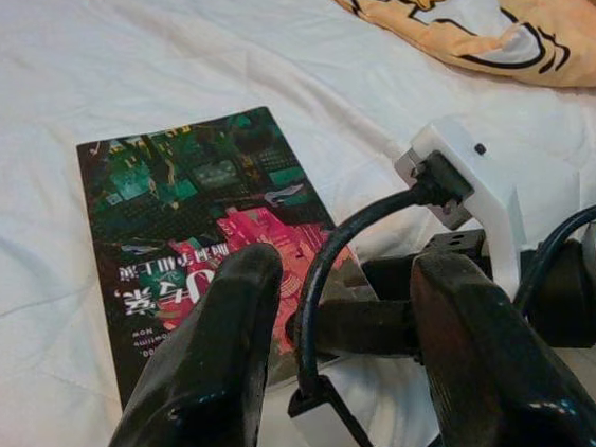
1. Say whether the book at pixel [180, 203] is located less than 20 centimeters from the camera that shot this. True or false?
False
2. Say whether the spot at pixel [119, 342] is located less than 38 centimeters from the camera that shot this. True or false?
True
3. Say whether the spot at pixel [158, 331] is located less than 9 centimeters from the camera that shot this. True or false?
False
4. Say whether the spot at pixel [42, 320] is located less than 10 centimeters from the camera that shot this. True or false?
False
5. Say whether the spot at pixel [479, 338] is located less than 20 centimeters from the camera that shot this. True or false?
True
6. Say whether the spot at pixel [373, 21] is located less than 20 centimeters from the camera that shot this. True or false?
False
